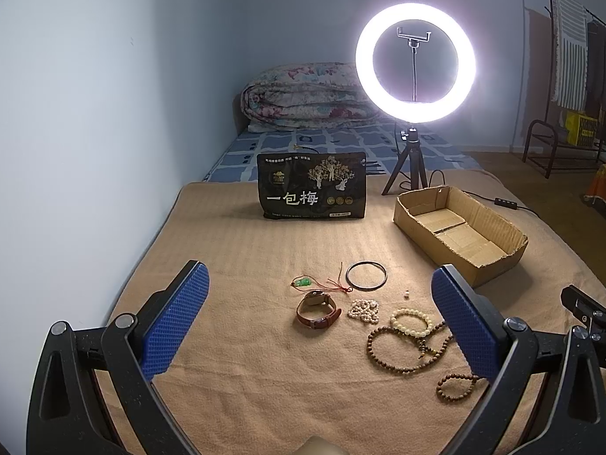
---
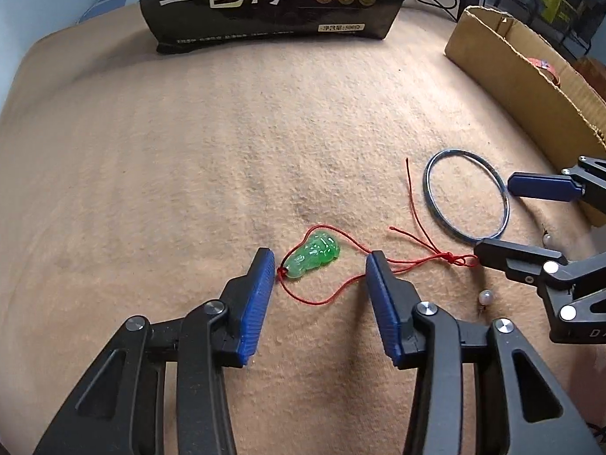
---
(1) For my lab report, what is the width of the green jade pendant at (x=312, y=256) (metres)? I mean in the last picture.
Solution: 0.013 m.
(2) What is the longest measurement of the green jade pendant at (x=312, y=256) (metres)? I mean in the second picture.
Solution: 0.030 m.
